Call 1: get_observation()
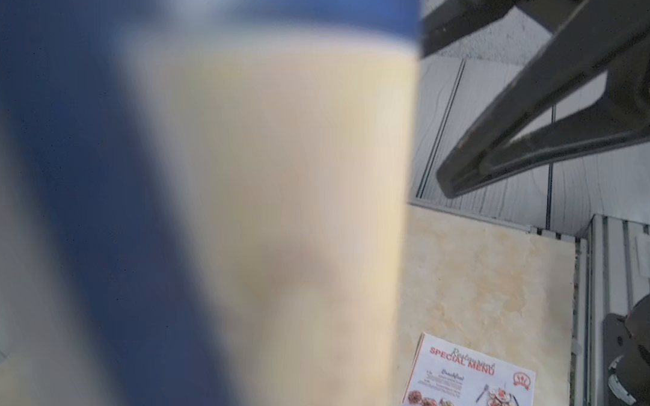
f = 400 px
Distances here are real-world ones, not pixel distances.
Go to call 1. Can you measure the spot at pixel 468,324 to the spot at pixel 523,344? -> Around 7.1 cm
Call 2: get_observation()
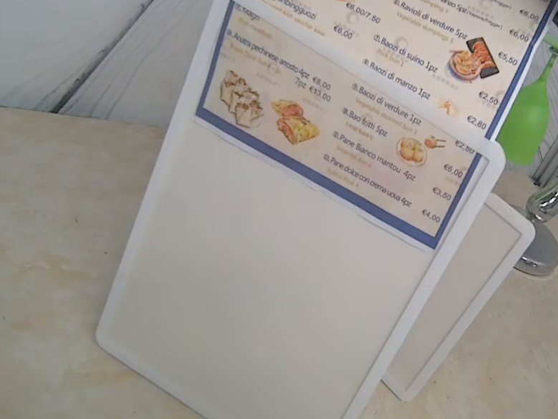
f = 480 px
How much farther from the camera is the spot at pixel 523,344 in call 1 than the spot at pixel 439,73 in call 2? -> 21.5 cm
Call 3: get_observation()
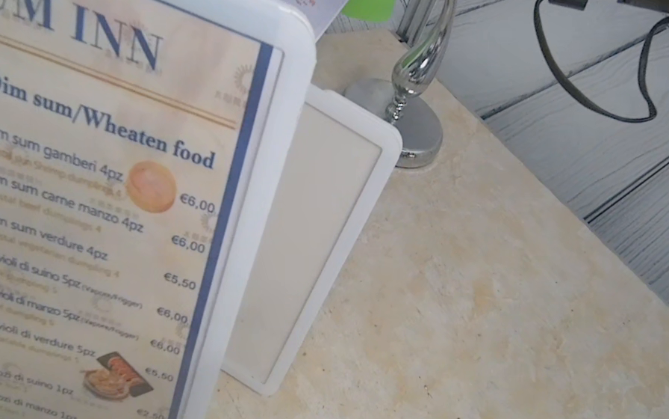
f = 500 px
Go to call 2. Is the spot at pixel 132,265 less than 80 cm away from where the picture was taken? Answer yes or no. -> Yes
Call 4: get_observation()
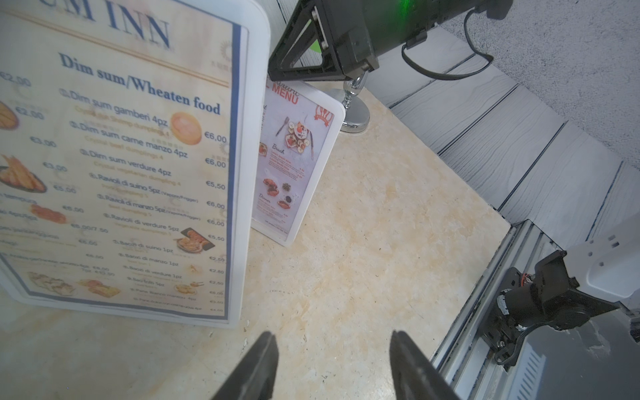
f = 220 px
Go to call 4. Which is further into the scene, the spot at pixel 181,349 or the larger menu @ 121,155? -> The spot at pixel 181,349
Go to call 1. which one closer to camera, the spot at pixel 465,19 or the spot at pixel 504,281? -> The spot at pixel 465,19
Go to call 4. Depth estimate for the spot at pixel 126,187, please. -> Around 16.4 cm
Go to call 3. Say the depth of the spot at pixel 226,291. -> Around 20.2 cm
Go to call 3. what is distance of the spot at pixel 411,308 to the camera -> Around 49.6 cm
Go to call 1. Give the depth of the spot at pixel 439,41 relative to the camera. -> Around 18.9 cm
